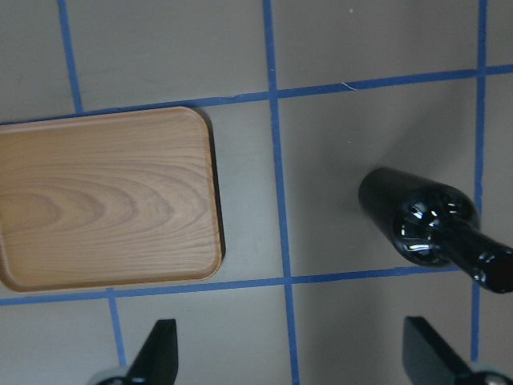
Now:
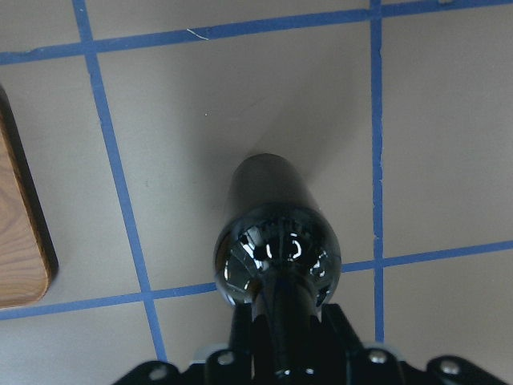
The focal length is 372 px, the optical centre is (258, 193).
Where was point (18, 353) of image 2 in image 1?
[183, 320]
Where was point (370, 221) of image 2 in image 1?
hidden
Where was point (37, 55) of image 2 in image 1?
[236, 99]
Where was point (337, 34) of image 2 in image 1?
[451, 87]
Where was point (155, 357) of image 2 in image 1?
[287, 332]
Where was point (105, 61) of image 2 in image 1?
[282, 104]
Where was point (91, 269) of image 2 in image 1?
[249, 256]
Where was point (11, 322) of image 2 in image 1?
[183, 295]
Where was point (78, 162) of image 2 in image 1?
[253, 174]
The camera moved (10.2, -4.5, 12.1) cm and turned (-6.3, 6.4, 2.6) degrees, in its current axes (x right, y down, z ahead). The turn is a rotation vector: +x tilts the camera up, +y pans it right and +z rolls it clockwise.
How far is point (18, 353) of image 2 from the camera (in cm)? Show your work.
In image 1: (183, 320)
Lens distortion: small
With the camera's turn undone = (183, 320) rotated by (6.3, -6.4, -2.6) degrees = (147, 283)
Disparity in x = 147 - 18 = 129 px
Pixels from centre = 147 - 258 = -111 px
Depth = (focal length * move right - pixels from centre * move ahead) / disparity = (372 * 10.2 - (-111) * 12.1) / 129 = (3794.4 - (-1343.1)) / 129 = 5137.5 / 129 = 39.8 cm
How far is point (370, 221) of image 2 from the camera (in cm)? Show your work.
In image 1: hidden, so can't triangulate
Depth ~ 37.4 cm
